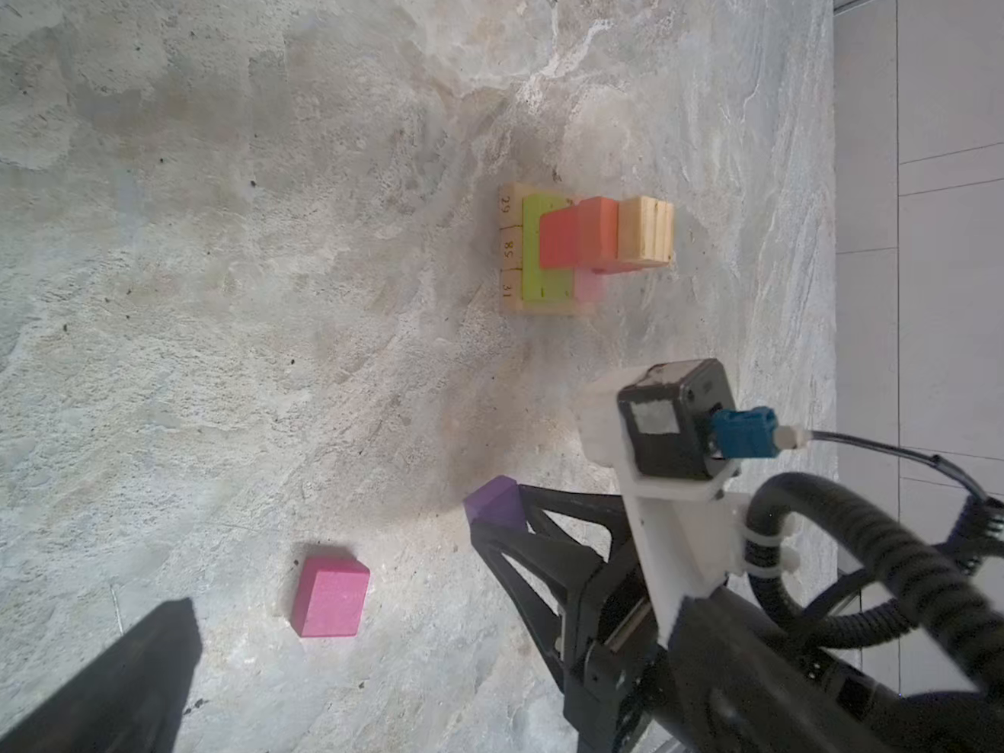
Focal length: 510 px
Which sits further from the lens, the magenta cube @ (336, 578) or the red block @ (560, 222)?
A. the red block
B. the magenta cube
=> A. the red block
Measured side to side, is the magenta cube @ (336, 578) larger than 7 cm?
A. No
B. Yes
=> A. No
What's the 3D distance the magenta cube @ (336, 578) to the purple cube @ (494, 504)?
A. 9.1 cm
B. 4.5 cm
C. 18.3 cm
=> A. 9.1 cm
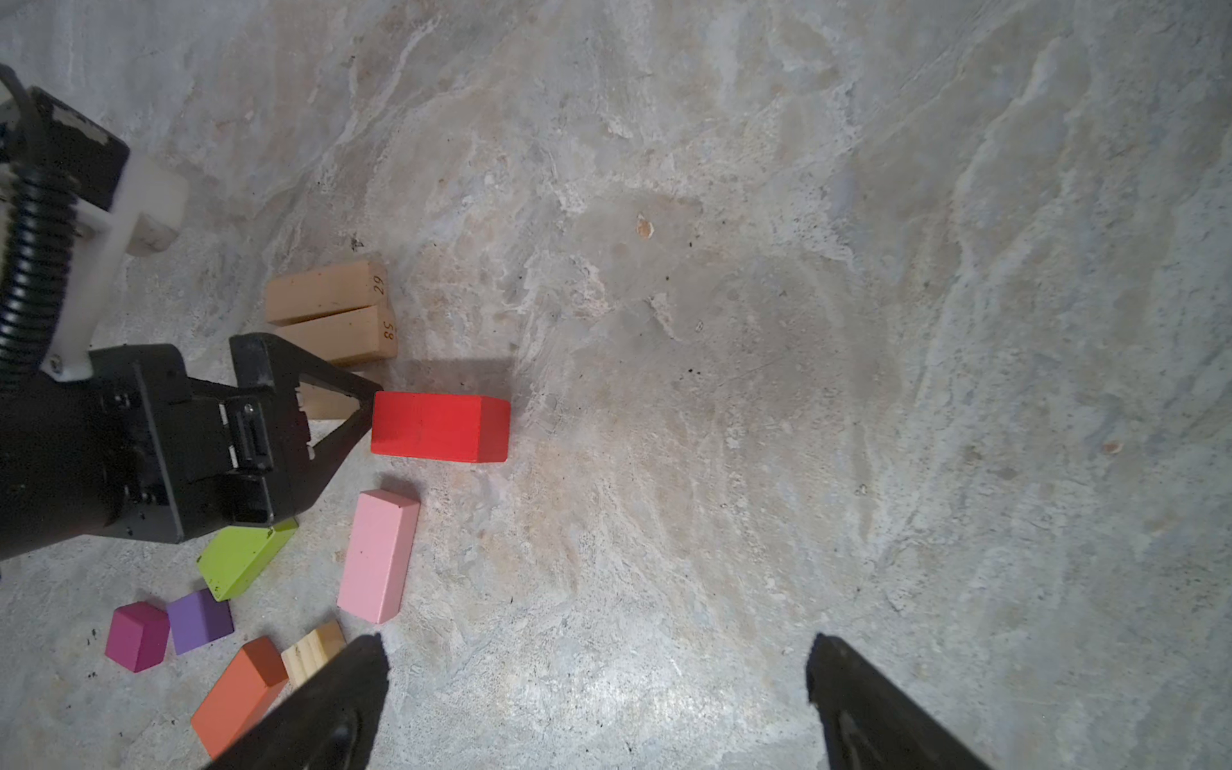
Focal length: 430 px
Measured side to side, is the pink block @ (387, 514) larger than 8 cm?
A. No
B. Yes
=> A. No
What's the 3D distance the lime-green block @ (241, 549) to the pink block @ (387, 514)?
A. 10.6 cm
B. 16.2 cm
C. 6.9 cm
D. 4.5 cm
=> A. 10.6 cm
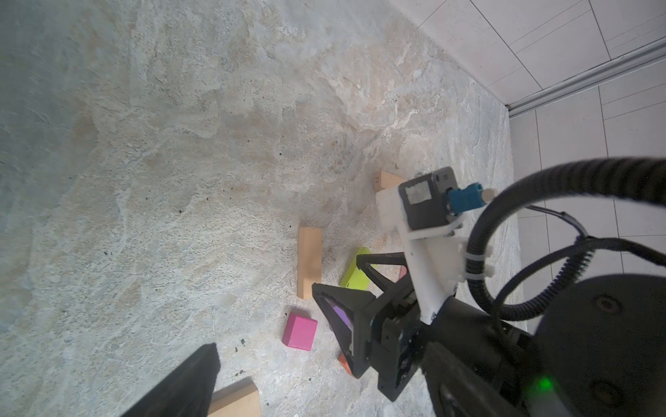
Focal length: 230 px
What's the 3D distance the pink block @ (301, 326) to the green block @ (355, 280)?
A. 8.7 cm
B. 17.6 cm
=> A. 8.7 cm
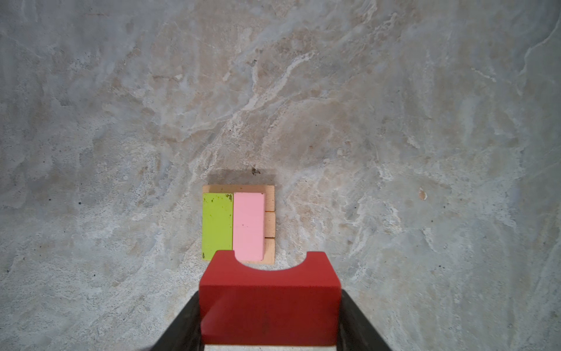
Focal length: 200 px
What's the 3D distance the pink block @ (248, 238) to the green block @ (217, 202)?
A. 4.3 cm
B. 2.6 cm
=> A. 4.3 cm
